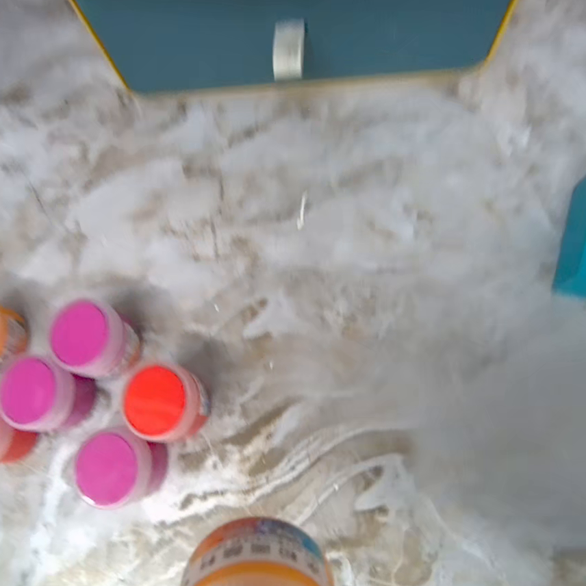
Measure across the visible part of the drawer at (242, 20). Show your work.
Actual size: about 18.9 cm
Edges: (93, 32), (512, 1)
Size in pixels = sqrt((512 - 93)^2 + (32 - 1)^2) = 420 px
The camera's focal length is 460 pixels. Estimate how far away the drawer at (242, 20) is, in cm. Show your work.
Distance = focal length * actual size / size in pixels = 460 * 18.9 / 420 = 20.7 cm
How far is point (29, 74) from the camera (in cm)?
28.3
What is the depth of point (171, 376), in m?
0.204
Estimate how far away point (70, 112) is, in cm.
27.4
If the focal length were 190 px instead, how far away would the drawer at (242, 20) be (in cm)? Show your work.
Distance = focal length * actual size / size in pixels = 190 * 18.9 / 420 = 8.5 cm
